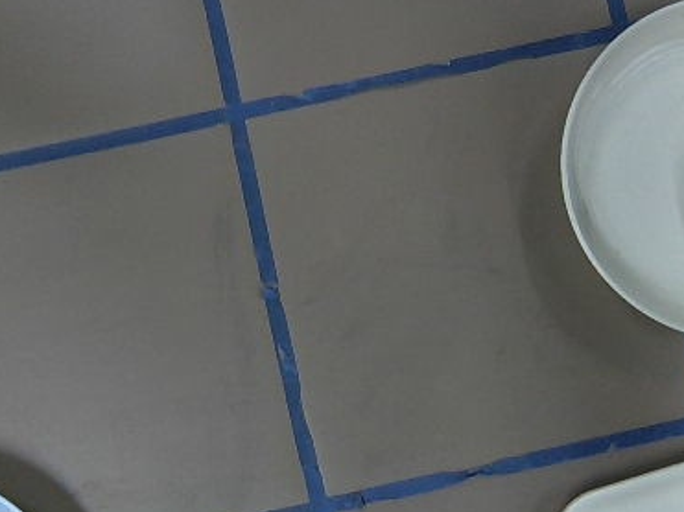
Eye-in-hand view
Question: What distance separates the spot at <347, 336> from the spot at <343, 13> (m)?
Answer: Approx. 0.193 metres

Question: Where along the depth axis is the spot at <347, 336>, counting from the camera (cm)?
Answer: Approx. 50.5 centimetres

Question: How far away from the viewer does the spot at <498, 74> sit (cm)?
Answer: Approx. 51.1 centimetres

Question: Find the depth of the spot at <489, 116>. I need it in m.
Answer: Approx. 0.510 metres

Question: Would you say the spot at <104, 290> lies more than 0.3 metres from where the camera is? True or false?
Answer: True

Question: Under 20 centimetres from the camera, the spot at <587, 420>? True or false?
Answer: False

